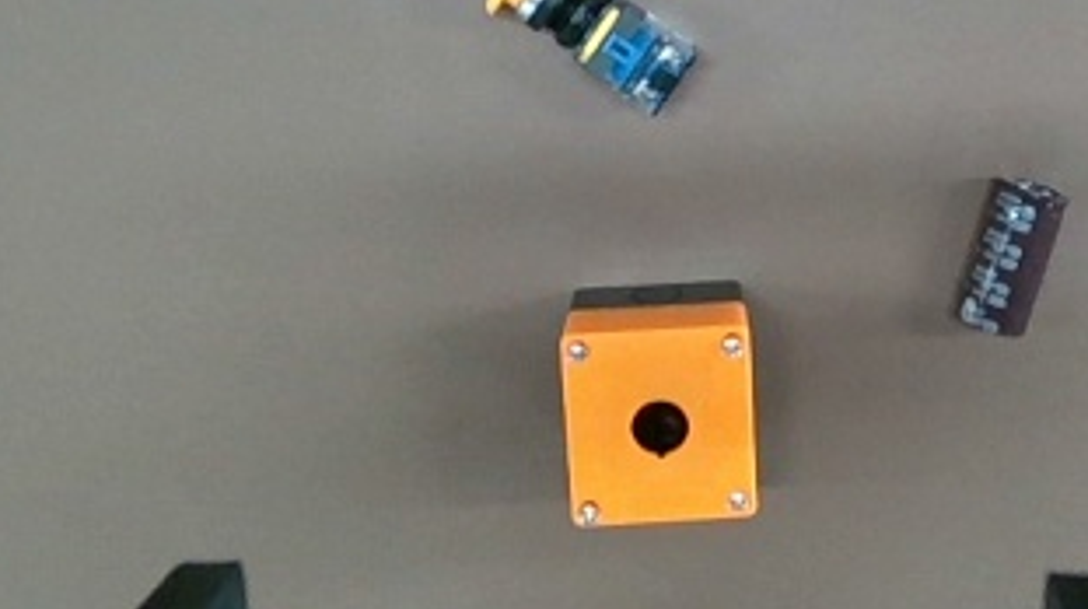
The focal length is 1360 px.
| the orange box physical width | 0.071 meters |
